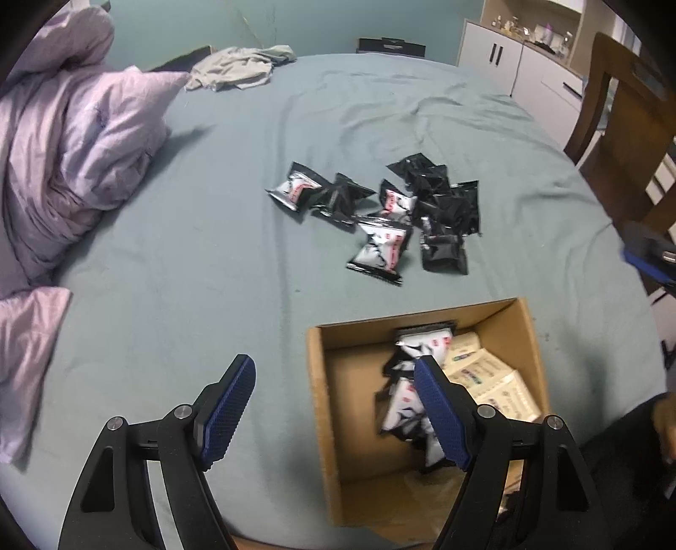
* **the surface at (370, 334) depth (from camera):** 19 cm
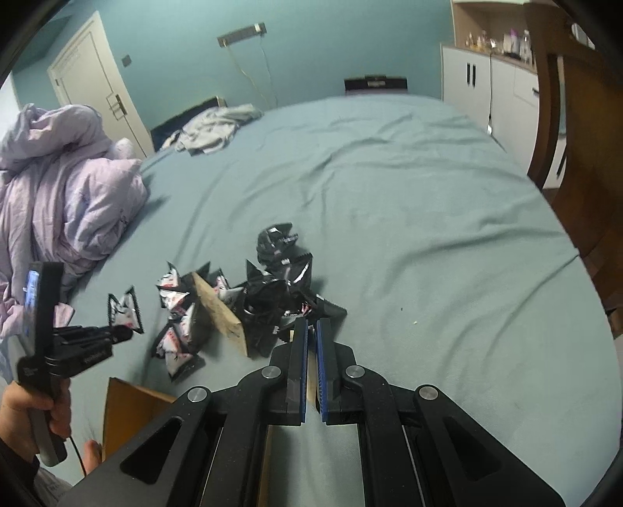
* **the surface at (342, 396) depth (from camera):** 7 cm
